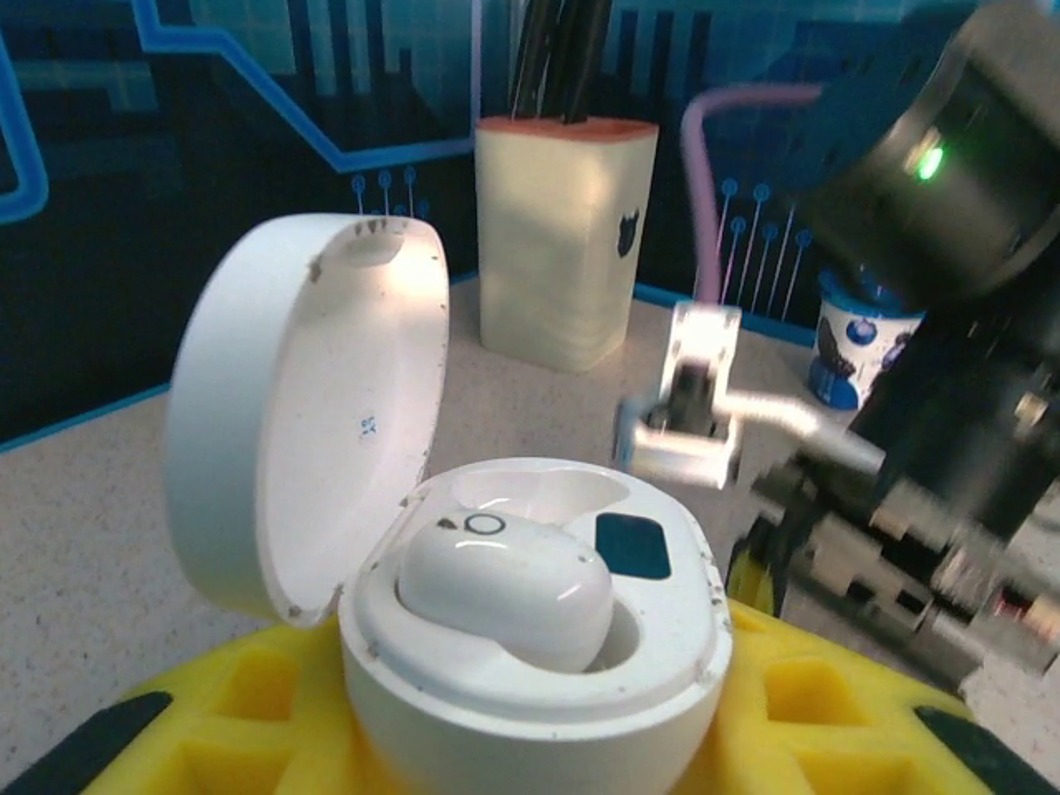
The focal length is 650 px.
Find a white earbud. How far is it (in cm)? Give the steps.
Pixel: (514, 580)
Edges: (411, 540), (610, 623)
Size in the image = √((610 - 411)² + (623 - 540)²) = 216 px
Real size ≈ 2.0 cm
Depth = focal length · real size / size in the image = 650 · 2.0 / 216 = 6.0 cm
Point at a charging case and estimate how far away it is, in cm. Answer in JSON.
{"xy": [310, 371], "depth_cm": 6.9}
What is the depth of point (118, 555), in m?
0.361
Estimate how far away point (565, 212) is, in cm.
51.2
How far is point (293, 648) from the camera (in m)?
0.068
